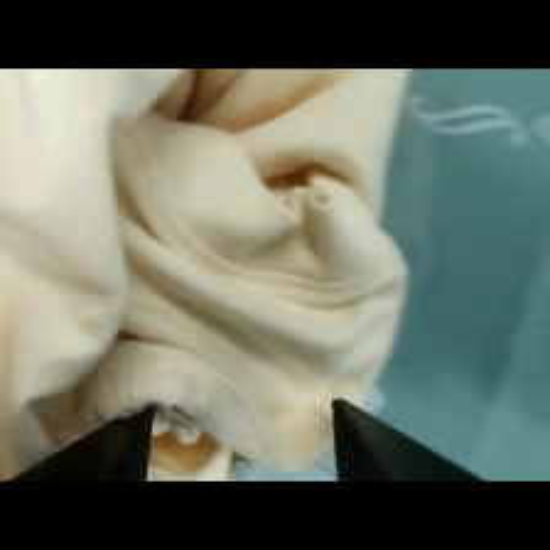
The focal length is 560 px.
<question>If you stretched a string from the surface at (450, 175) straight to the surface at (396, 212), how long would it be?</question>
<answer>Approx. 1.8 cm.</answer>
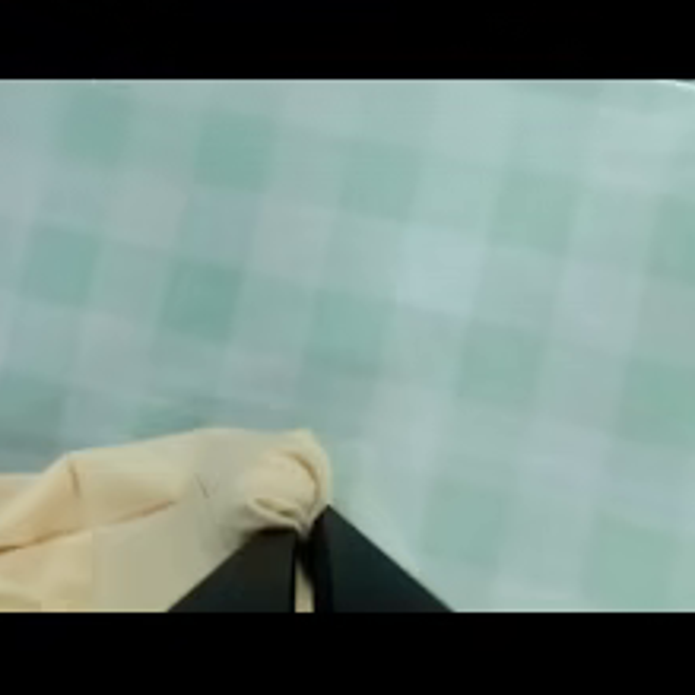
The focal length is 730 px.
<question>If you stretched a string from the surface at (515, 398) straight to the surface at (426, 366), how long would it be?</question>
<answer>Approx. 4.8 cm.</answer>
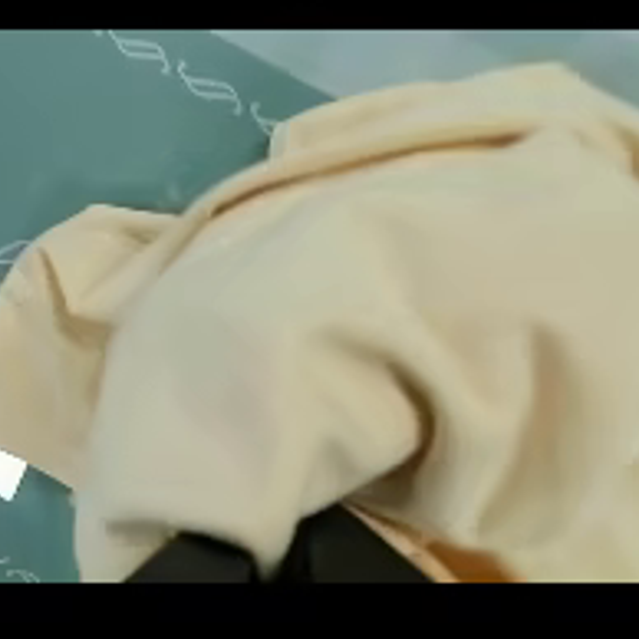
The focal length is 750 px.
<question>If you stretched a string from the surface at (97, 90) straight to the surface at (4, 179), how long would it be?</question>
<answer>Approx. 6.1 cm.</answer>
